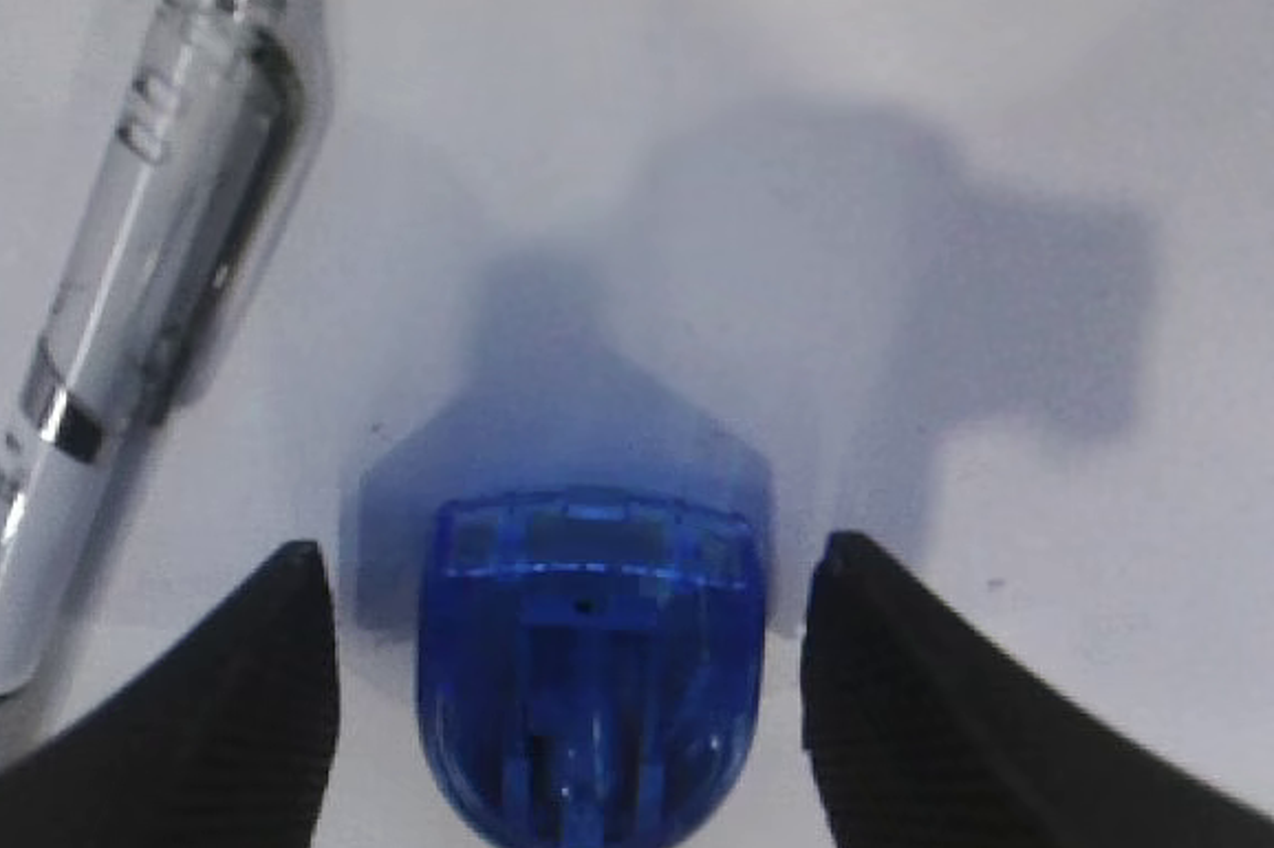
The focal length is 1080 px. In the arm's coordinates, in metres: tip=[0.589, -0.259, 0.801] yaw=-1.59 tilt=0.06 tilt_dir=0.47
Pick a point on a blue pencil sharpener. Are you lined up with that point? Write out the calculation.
Blue pencil sharpener: pixel (591, 646)
Spot straight below the gripper: (561, 568)
Gap right in the image ≈ 0.003 m
Gap up in the image ≈ -0.004 m
Image right, in the arm's axes = (cos(yaw), sin(yaw)) = (cos(-1.59), sin(-1.59)) = (-0.019, -1.000)
Image up, in the arm's axes = (-sin(yaw), cos(yaw)) = (1.000, -0.019)
Move = gap right · image right + gap up · image up = 0.003 · (-0.019, -1.000) + (-0.004) · (1.000, -0.019) = (-0.004, -0.003) m
New position = tip + move = (0.589, -0.259) + (-0.004, -0.003) = (0.585, -0.262) m
Length of the move = √((-0.004)² + (-0.003)²) = 0.005 m
Lined up (within 0.02 m)? 0.005 < 0.02, so yes
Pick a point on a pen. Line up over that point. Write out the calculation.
Pen: pixel (208, 124)
Spot straight below the gripper: (561, 568)
Gap right in the image ≈ -0.035 m
Gap up in the image ≈ 0.048 m
Image right, in the arm's axes = (cos(yaw), sin(yaw)) = (cos(-1.59), sin(-1.59)) = (-0.019, -1.000)
Image up, in the arm's axes = (-sin(yaw), cos(yaw)) = (1.000, -0.019)
Move = gap right · image right + gap up · image up = -0.035 · (-0.019, -1.000) + 0.048 · (1.000, -0.019) = (0.049, 0.034) m
New position = tip + move = (0.589, -0.259) + (0.049, 0.034) = (0.638, -0.225) m
Length of the move = √(0.049² + 0.034²) = 0.060 m
Lined up already (within 0.02 m)? 0.060 ≥ 0.02, so no
